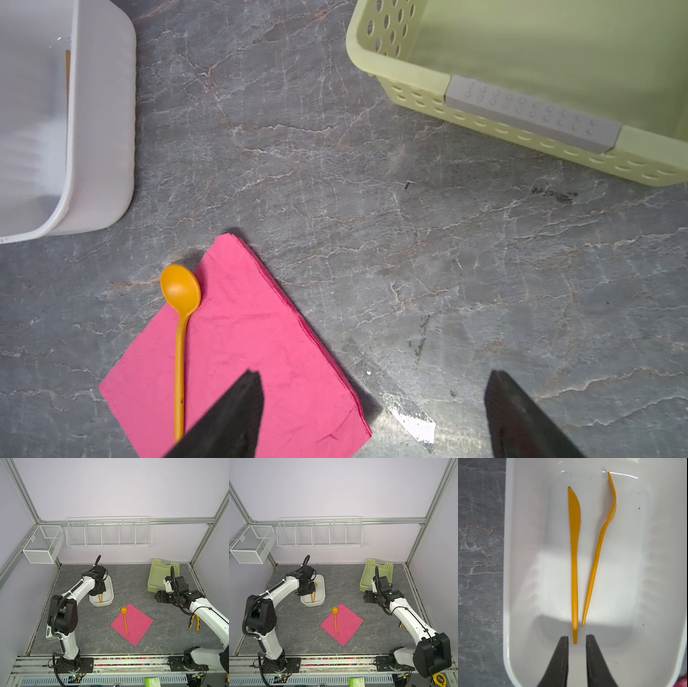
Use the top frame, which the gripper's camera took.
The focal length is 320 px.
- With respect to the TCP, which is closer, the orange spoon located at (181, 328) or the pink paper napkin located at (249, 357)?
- the pink paper napkin
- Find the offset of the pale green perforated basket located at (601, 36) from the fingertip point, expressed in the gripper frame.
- right: 0.159 m; up: 0.089 m; forward: 0.181 m
